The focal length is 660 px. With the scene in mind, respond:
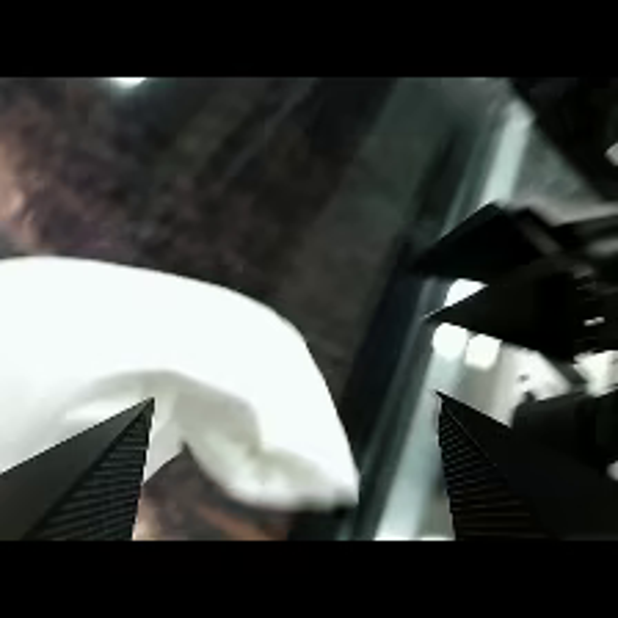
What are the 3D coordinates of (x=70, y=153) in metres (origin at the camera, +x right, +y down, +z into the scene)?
(-0.170, -0.130, 0.517)

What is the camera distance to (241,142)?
0.633 meters

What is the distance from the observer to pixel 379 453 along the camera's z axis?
60.8 cm

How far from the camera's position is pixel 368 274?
0.682m

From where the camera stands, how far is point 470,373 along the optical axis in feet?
2.312

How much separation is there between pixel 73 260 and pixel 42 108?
12.7 cm

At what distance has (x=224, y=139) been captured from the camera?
2.041ft

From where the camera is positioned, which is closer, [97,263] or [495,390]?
[97,263]

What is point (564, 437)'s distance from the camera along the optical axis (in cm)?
62.3

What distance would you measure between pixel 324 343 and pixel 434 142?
35.3 cm

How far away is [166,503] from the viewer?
47.3 centimetres

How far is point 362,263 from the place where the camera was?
0.682 meters

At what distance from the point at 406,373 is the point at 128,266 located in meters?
0.302

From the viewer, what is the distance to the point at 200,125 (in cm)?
60.6

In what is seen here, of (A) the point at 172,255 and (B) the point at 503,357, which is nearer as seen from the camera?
(A) the point at 172,255

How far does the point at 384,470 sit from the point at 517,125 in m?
0.608

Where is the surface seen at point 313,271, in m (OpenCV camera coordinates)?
(0.024, -0.046, 0.636)

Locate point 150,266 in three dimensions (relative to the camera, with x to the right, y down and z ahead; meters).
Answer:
(-0.110, -0.043, 0.528)

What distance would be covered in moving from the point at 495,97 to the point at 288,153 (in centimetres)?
44.8

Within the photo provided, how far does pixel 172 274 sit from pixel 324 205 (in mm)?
205
